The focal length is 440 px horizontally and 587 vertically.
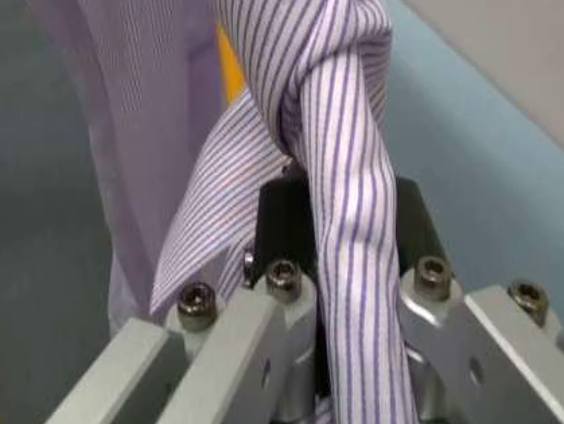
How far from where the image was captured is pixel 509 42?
643 mm

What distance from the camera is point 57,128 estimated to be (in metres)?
0.717

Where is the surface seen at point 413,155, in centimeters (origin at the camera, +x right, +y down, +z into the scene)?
(22.7, -7.4, 74.7)

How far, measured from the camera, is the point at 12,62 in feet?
2.530

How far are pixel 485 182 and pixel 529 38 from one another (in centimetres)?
16.9

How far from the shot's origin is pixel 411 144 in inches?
29.23

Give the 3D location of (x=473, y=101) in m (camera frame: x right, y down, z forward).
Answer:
(0.303, -0.131, 0.681)

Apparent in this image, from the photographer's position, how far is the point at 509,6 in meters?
0.626

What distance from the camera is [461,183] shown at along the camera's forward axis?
0.692m

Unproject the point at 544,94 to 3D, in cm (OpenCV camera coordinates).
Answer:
(38.8, -13.0, 63.0)

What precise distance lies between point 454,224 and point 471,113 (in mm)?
141

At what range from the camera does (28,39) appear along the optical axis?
2.603 ft

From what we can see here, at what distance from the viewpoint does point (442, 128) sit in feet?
2.262

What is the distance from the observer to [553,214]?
0.614m
